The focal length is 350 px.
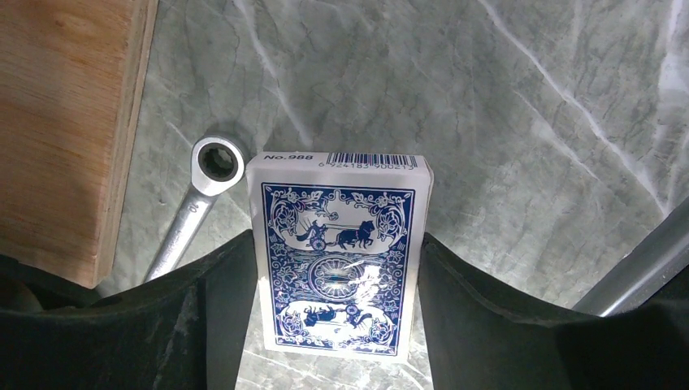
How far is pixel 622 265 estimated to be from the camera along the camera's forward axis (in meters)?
0.149

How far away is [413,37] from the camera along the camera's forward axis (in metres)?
0.122

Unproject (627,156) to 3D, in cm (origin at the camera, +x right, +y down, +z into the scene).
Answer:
(10.4, -1.4, 13.1)

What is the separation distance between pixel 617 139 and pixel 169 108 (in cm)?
17.1

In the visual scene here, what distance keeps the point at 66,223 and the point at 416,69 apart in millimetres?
159

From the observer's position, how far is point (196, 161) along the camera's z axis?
140 mm

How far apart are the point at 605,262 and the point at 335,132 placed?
0.127 m

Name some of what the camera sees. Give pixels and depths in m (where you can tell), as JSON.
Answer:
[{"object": "marbled table", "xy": [528, 122], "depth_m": 0.129}, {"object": "blue deck", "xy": [337, 272], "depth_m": 0.136}, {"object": "wooden board", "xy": [65, 122], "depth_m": 0.131}, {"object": "ring wrench", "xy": [191, 215]}]

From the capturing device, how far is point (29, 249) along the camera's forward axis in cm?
15.8

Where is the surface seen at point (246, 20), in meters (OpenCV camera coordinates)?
(-0.037, -0.061, 0.124)

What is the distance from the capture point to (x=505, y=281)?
0.158 meters

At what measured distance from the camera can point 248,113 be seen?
0.451 feet

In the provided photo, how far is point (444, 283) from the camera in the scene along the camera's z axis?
0.319 ft

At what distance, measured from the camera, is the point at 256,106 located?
0.136 metres

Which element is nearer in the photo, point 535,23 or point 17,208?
point 535,23

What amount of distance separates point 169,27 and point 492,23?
0.114 metres

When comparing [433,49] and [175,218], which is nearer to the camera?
[433,49]
